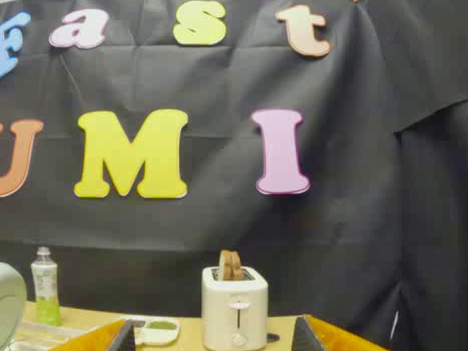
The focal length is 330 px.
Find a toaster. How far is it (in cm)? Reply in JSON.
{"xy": [232, 301], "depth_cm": 56.4}
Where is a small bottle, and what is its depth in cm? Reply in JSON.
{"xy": [44, 268], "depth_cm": 63.1}
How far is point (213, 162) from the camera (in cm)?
93.9
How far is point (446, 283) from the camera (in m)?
0.67
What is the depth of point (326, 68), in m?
0.96
